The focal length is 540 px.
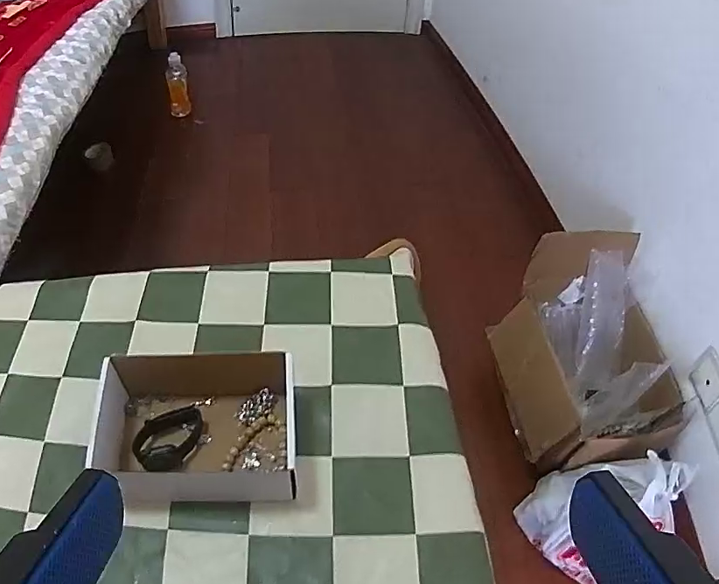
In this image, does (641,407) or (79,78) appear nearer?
(641,407)

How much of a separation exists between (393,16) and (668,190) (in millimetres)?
1780

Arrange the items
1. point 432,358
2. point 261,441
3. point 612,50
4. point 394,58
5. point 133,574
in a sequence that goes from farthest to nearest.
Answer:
point 394,58 → point 612,50 → point 432,358 → point 261,441 → point 133,574

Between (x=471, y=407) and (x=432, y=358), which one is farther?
(x=471, y=407)

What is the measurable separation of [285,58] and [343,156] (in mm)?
768

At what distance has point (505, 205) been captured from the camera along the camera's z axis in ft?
4.915

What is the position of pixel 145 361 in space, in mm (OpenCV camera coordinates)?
(-201, 64, 476)

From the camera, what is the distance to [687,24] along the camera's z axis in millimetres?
747

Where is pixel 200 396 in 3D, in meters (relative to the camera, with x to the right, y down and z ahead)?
(-0.160, 0.105, 0.522)

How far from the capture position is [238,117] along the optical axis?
171.8cm

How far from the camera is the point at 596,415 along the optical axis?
2.989 ft

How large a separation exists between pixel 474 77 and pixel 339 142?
0.605 m

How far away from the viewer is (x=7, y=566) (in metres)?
0.066

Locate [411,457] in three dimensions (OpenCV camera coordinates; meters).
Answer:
(0.051, 0.158, 0.499)

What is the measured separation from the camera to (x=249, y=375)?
50.8cm

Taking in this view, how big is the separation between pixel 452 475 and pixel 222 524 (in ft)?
0.724

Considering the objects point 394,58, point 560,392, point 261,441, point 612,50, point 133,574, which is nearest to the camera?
point 133,574

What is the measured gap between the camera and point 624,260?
97.8cm

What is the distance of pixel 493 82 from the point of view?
167.5cm

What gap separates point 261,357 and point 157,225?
0.992 meters

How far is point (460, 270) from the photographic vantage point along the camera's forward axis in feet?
4.291

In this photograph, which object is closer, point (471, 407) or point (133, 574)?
point (133, 574)

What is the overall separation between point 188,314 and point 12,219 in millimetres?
410
